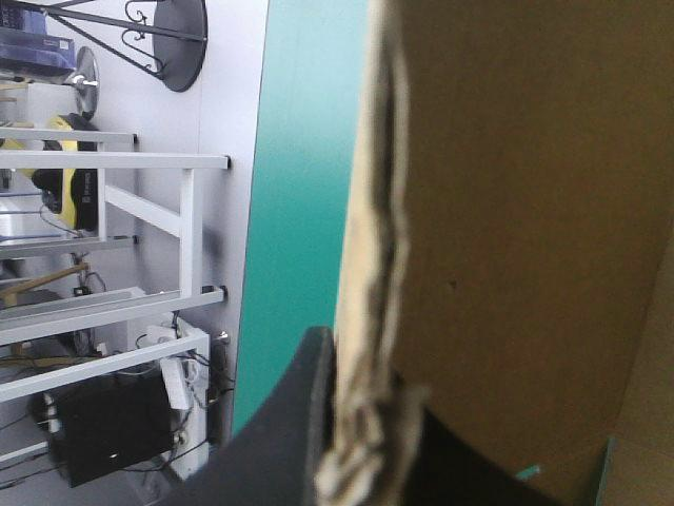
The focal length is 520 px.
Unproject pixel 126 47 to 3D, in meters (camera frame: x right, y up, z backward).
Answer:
(-0.974, 0.848, -2.486)

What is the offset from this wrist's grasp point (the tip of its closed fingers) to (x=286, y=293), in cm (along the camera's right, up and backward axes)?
(-4.7, -3.4, -39.5)

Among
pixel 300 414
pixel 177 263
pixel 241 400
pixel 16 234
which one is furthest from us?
pixel 16 234

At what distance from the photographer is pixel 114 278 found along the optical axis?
3.018 m

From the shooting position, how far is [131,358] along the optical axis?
1840 mm

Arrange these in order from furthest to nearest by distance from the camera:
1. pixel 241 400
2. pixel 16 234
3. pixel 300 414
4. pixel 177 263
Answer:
pixel 16 234 → pixel 177 263 → pixel 241 400 → pixel 300 414

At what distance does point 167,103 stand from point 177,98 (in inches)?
3.80

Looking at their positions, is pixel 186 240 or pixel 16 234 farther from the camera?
pixel 16 234

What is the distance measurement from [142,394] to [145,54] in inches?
57.48

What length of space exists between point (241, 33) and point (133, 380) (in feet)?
4.583

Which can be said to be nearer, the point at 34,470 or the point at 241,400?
the point at 241,400

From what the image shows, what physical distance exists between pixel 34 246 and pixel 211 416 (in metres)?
1.528

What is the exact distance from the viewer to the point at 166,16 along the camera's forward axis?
7.279ft

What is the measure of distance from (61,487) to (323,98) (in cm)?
233.9

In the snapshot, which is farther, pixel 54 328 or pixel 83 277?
pixel 83 277

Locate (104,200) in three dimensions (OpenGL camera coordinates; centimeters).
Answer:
(-120.7, 13.9, -277.5)

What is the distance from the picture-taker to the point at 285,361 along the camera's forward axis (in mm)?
527

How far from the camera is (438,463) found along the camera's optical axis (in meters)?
0.066

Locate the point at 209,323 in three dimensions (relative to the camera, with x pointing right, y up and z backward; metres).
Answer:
(-0.530, -0.412, -2.237)

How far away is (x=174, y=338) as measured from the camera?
2.128 m

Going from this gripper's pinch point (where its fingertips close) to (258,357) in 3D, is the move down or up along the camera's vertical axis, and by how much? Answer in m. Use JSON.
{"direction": "down", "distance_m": 0.110}

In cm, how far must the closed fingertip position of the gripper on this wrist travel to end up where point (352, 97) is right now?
33.6

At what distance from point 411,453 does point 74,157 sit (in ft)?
5.832

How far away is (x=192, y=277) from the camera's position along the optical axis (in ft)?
6.702

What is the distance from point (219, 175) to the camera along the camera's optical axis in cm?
210.2

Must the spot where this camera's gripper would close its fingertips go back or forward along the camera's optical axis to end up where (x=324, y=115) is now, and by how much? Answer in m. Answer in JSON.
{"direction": "forward", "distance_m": 0.333}

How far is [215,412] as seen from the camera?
87.32 inches
